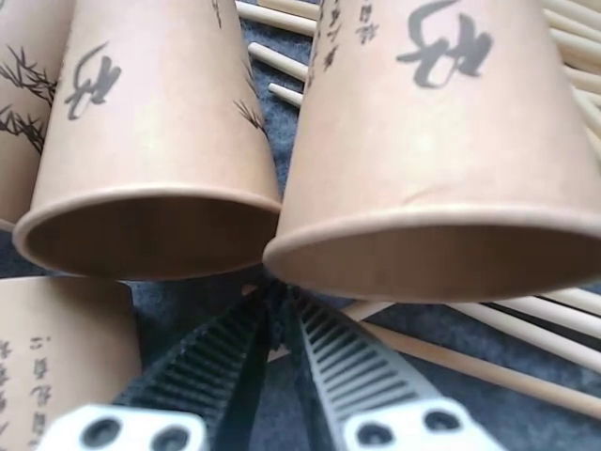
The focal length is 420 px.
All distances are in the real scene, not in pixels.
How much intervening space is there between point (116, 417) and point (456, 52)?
8.8 centimetres

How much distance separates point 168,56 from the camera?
0.104 meters

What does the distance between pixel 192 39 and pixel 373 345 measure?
0.088 m

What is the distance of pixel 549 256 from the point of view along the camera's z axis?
0.325ft

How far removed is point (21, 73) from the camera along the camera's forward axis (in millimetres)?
132

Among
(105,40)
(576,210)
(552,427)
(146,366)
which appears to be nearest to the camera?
(576,210)

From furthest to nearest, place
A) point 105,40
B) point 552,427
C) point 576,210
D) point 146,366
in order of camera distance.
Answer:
point 146,366
point 552,427
point 105,40
point 576,210

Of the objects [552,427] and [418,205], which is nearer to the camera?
[418,205]

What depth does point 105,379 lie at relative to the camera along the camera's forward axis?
0.116 meters

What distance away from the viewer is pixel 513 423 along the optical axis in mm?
128

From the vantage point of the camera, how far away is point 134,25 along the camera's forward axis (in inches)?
4.22

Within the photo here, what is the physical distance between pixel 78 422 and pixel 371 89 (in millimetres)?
82

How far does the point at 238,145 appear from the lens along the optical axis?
10.2 cm

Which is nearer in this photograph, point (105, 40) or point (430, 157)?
point (430, 157)

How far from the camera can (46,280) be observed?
116 millimetres

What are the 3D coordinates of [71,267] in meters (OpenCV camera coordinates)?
(-0.067, 0.013, 0.124)

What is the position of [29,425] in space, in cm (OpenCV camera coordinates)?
(-6.5, 4.8, 10.1)

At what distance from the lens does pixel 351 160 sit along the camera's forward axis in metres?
0.082

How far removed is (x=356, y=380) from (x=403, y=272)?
48mm

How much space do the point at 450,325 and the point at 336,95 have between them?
8.8 cm

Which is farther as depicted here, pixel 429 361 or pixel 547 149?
pixel 429 361

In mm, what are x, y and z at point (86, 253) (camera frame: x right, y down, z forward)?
(-65, 9, 130)

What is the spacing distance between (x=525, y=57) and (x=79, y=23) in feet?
0.364
